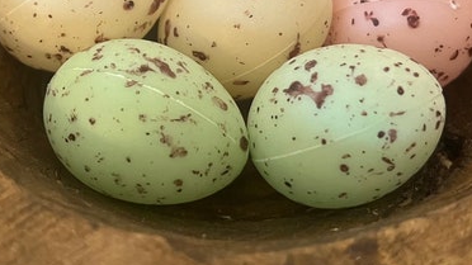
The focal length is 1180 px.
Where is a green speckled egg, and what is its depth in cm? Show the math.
Pixel: (145, 123)
Edges: (48, 88), (246, 159)
Apparent size = sqrt((246 - 48)^2 + (159 - 88)^2) = 210 px
Physical size: about 5.4 cm
Distance = focal length * physical size / apparent size = 1180 * 5.4 / 210 = 30.3 cm
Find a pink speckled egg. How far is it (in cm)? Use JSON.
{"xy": [411, 10], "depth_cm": 33.2}
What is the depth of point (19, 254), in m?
0.269
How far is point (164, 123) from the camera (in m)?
0.302
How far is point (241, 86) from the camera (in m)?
0.337
